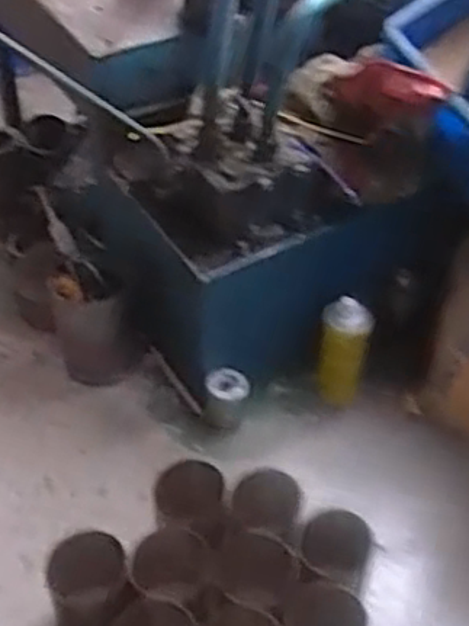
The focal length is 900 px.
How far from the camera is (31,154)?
162.0 cm

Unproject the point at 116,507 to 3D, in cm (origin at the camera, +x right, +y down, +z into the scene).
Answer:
(-15.5, 25.9, 121.3)

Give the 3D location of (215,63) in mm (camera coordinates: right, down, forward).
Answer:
(-24, -342, 1235)

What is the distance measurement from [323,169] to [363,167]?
104 millimetres

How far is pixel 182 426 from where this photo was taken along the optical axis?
51.66 inches

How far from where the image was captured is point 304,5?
1.159 metres

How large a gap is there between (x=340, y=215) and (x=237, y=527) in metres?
0.447

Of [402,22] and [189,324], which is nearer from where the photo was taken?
[402,22]

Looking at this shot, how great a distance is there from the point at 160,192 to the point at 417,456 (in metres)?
0.517

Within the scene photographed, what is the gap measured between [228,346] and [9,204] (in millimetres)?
522

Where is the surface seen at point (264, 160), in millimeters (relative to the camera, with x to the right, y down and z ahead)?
(41, -200, 1180)

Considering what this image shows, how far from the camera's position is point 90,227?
5.082 feet

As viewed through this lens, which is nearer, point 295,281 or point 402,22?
point 402,22

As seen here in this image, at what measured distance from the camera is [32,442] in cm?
129.2

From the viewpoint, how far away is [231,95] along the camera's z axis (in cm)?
122.4

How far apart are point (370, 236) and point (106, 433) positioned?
1.558ft

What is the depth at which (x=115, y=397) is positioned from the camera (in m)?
1.352

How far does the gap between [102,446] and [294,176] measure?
464 mm

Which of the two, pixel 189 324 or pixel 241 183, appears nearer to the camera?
pixel 241 183

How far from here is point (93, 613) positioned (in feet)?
3.476

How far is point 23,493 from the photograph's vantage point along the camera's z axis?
1238mm
